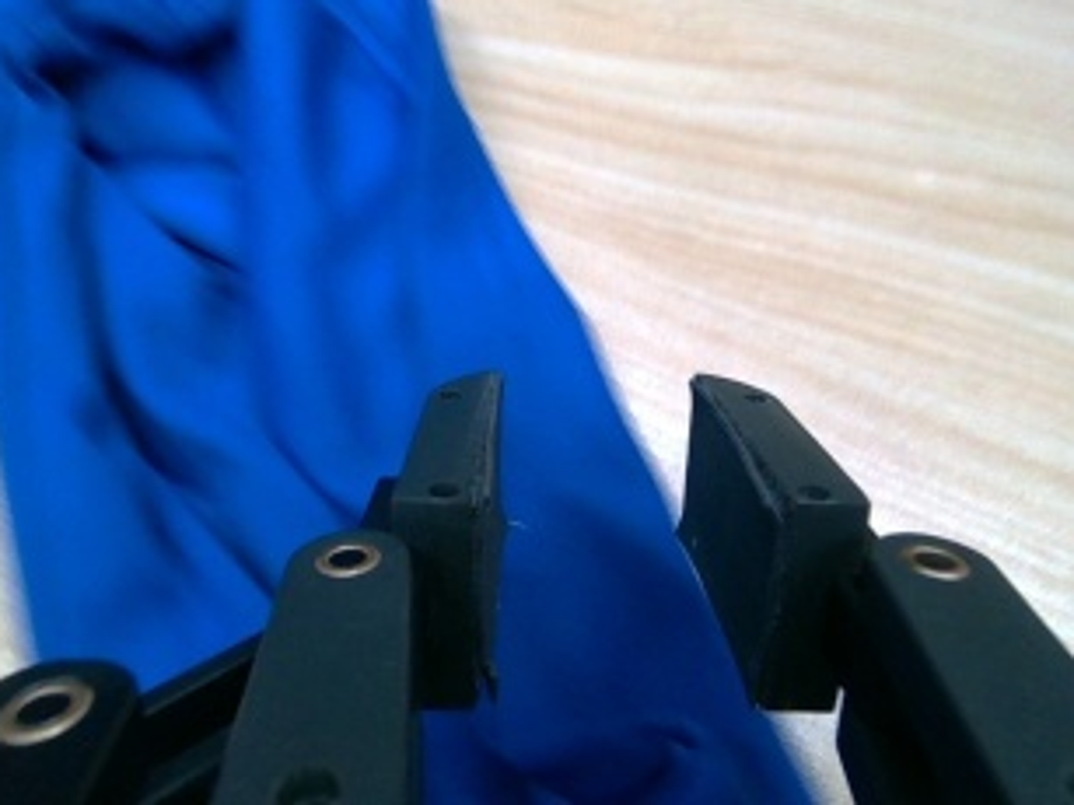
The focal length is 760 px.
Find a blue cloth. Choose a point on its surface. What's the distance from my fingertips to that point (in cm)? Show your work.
Where the fingertips would meet: pixel (590, 429), depth ≈ 11.2 cm
Blue cloth: pixel (229, 281), depth ≈ 15.5 cm
Forward = object depth - fingertip depth = 15.5 - 11.2 = 4.3 cm
Right of the fingertips ≈ -7.0 cm
Down from the fingertips ≈ -2.8 cm
Total distance = √(forward² + right² + down²) = √(4.3² + (-7.0)² + (-2.8)²) = 8.7 cm
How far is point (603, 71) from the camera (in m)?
0.202
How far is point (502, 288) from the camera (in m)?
0.155
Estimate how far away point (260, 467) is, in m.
0.119
